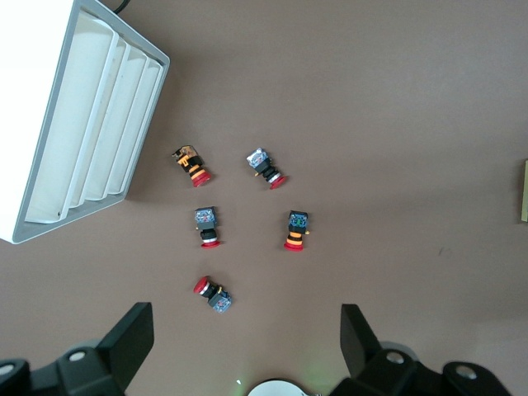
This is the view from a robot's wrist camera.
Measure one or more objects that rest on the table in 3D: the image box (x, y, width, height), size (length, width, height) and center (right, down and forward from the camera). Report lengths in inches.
small toy robot: [172, 145, 39, 42], [3.0, 1.4, 1.5], [-5.2, -2.4, 23.8] in
small toy robot: [247, 148, 39, 42], [3.1, 1.4, 1.2], [0.2, -2.1, 23.9] in
small toy robot: [194, 276, 38, 38], [3.2, 1.6, 1.1], [-4.0, 7.7, 25.8] in

